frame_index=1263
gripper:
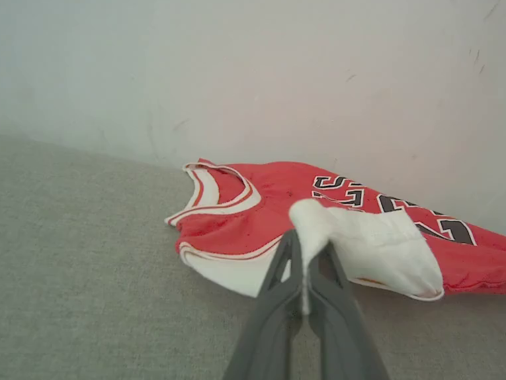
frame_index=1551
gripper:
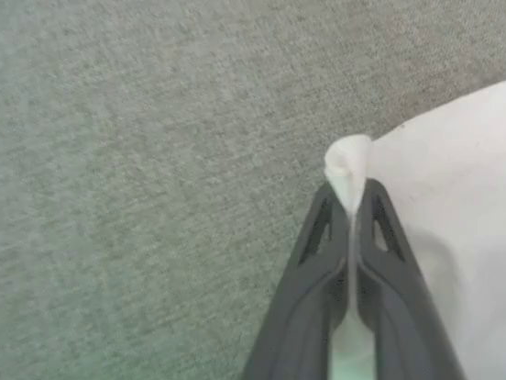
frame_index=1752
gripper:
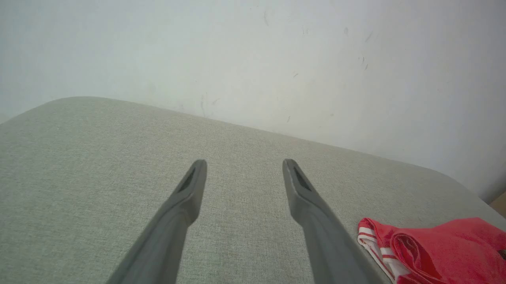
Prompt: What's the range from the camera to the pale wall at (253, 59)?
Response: 515 mm

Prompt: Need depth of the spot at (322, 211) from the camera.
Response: 70 mm

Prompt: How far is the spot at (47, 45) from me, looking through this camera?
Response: 492 mm

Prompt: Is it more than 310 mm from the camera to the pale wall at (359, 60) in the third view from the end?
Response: yes

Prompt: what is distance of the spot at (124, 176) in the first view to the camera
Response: 331 mm

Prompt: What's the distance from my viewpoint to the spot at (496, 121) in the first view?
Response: 448 mm

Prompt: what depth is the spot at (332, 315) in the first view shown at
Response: 68 mm

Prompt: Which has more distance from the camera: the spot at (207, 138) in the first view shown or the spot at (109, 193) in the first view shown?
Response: the spot at (207, 138) in the first view shown

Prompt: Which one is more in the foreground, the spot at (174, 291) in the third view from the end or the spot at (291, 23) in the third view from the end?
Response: the spot at (174, 291) in the third view from the end

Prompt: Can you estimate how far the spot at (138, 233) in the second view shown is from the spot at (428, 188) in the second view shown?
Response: 70 mm

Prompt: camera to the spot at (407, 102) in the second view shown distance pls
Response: 118 mm

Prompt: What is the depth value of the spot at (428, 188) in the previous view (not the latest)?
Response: 110 mm

